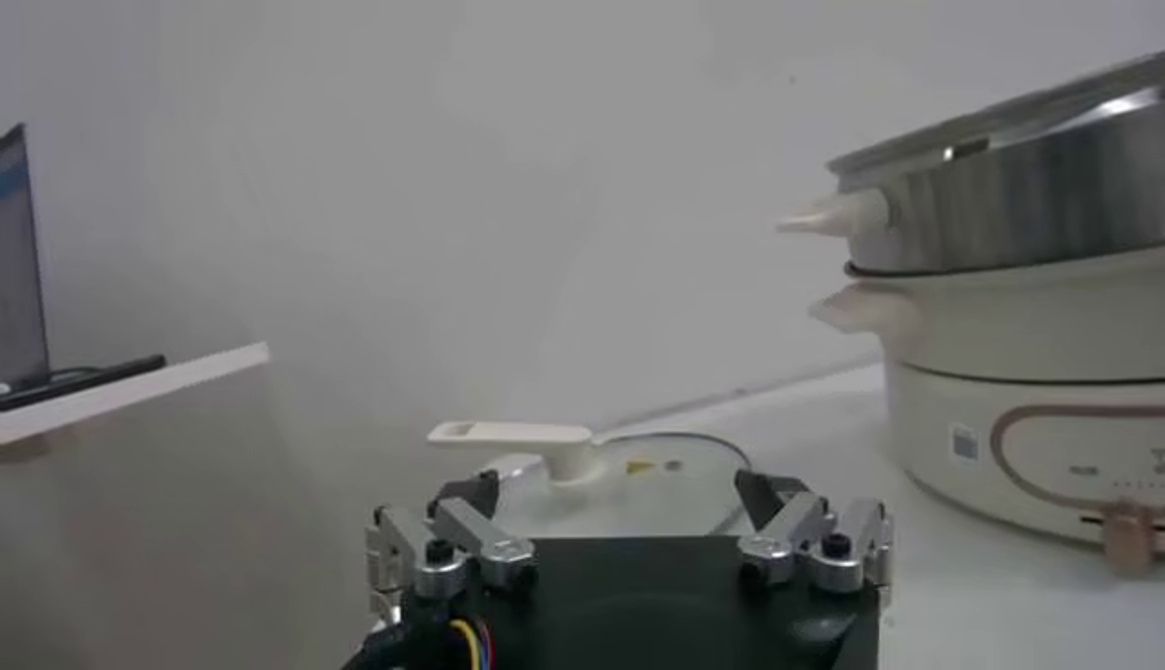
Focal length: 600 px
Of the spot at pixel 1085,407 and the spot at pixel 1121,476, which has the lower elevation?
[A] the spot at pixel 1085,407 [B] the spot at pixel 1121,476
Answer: [B]
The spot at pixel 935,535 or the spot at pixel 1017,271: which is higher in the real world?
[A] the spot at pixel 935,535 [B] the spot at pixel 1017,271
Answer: [B]
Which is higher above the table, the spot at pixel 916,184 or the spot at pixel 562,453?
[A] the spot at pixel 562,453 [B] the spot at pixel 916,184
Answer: [B]
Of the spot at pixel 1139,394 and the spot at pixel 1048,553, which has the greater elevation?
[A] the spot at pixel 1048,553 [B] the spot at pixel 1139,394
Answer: [B]
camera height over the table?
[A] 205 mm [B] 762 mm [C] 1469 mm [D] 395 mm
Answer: [A]
